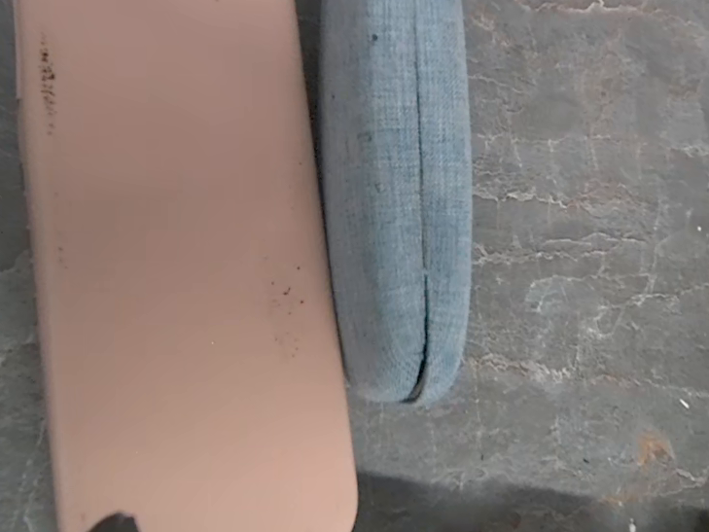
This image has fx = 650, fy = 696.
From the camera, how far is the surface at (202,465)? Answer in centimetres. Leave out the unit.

16.8

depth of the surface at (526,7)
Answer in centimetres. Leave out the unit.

25.0

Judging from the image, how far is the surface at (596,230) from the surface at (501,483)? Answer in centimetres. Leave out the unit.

9.8

